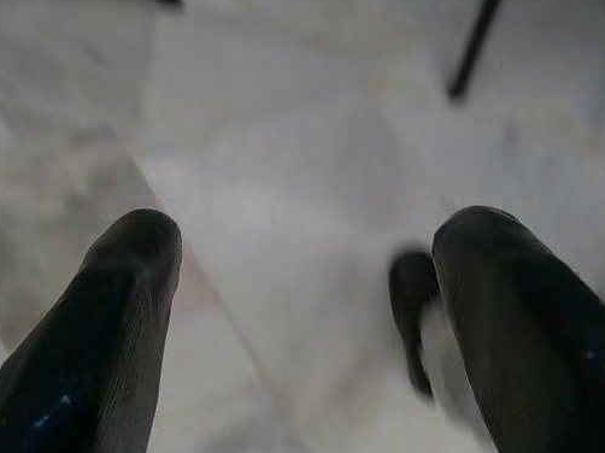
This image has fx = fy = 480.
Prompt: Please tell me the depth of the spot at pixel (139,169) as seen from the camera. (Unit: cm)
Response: Approx. 59.0cm

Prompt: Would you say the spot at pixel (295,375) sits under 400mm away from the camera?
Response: No

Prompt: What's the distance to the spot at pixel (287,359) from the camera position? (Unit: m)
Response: Approx. 0.582m

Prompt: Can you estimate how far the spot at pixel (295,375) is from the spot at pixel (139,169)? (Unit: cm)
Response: Approx. 31.4cm

